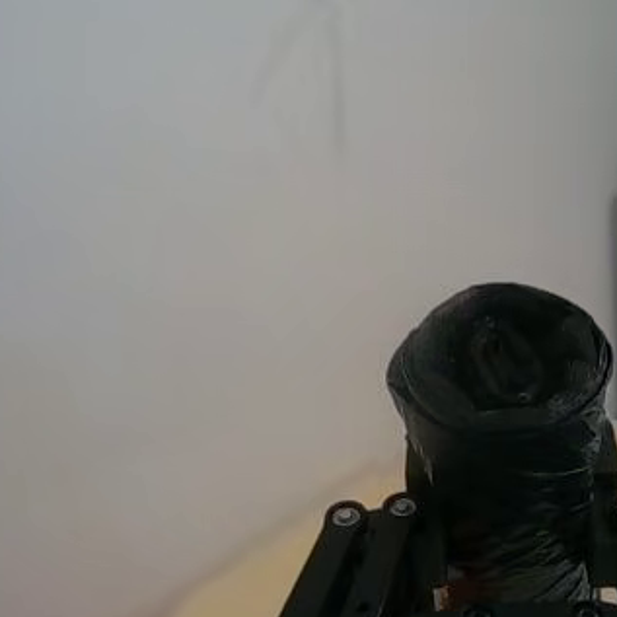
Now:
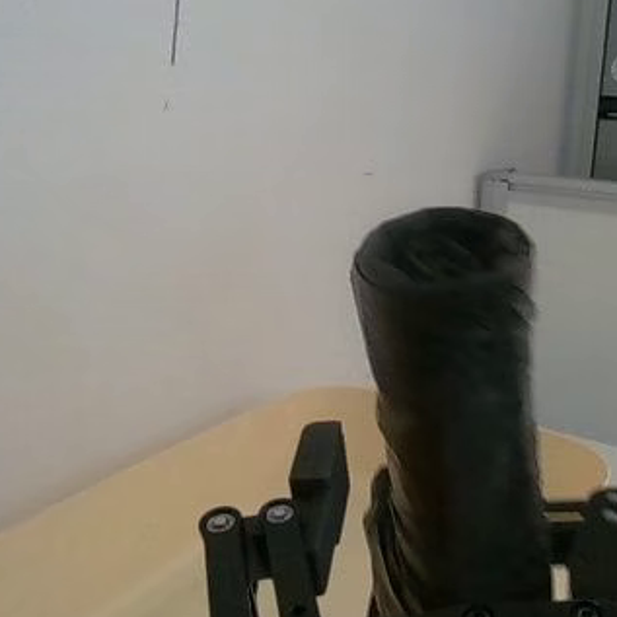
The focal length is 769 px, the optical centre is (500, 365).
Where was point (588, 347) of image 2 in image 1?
out of view
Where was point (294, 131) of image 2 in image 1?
[447, 204]
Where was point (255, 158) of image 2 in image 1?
[417, 234]
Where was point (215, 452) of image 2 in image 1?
hidden
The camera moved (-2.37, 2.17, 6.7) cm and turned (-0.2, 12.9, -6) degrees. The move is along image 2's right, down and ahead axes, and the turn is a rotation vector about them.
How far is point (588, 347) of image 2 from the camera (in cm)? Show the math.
Match in image 1: out of view, so can't triangulate
Depth ≈ 88.6 cm
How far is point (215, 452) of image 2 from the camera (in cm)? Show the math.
Match in image 1: hidden, so can't triangulate
Depth ≈ 52.8 cm
